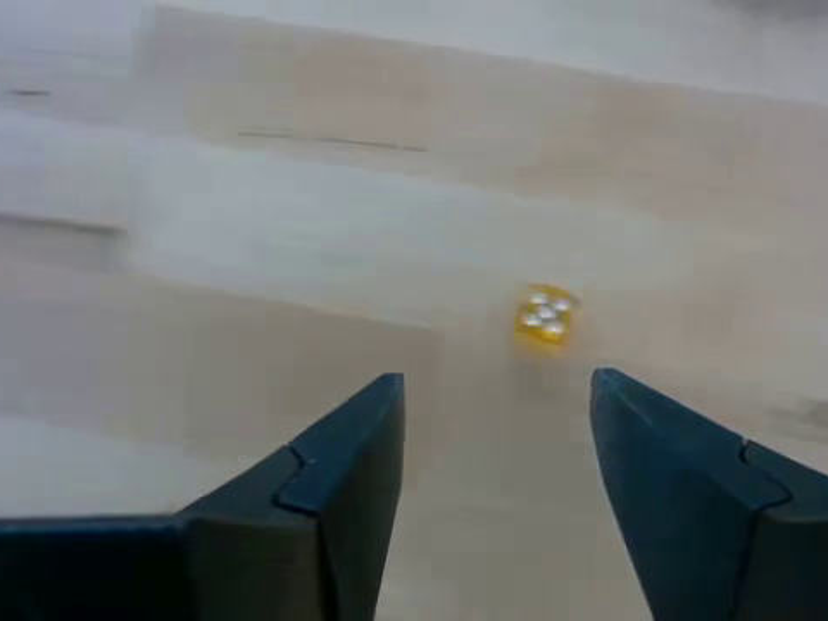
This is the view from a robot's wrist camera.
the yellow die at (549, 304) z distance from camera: 6 in
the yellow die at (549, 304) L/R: right
